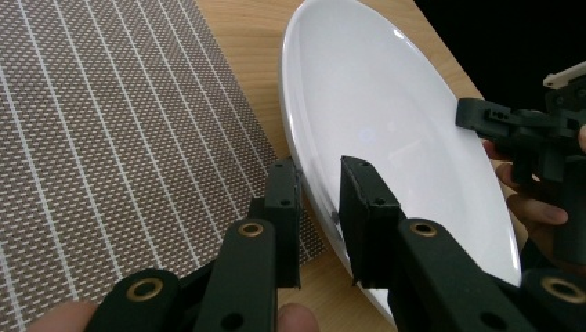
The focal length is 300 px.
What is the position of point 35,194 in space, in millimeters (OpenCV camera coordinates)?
(-84, 9, 97)

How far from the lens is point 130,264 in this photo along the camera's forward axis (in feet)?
0.34

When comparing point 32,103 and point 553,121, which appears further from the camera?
point 553,121

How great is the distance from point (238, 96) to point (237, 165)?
4.6 cm

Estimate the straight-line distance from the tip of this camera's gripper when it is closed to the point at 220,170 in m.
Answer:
0.05

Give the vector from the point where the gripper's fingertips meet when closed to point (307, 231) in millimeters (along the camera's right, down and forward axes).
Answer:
(-2, 27, 43)

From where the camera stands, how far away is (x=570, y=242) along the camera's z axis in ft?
0.74

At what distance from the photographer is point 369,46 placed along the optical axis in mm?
199

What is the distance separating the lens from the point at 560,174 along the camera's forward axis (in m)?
0.23

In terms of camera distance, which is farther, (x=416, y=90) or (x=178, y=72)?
(x=416, y=90)

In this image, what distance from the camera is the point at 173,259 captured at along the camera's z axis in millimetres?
111

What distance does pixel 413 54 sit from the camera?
21.7cm

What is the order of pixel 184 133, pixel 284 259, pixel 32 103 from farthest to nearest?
pixel 184 133
pixel 32 103
pixel 284 259

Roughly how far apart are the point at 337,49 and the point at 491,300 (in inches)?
6.35

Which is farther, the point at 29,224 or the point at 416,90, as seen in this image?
the point at 416,90

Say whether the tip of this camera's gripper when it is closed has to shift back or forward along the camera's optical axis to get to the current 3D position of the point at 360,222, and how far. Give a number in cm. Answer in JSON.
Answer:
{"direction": "back", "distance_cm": 3.8}

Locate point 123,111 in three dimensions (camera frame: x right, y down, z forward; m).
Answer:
(-0.072, -0.023, 0.127)

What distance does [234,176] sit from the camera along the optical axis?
0.14 m

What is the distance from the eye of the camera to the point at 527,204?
25.2 cm

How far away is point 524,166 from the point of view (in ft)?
0.82

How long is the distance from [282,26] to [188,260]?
191 mm

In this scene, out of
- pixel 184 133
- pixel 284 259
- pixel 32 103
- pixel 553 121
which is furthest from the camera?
pixel 553 121

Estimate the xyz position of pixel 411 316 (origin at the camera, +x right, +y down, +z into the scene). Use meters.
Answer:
(0.025, 0.032, 0.063)

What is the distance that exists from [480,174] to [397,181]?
8.9 cm

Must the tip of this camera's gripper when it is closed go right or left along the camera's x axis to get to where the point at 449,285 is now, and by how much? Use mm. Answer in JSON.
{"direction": "right", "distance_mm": 16}

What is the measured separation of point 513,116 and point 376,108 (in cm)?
12.3

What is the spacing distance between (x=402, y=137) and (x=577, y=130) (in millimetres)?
136
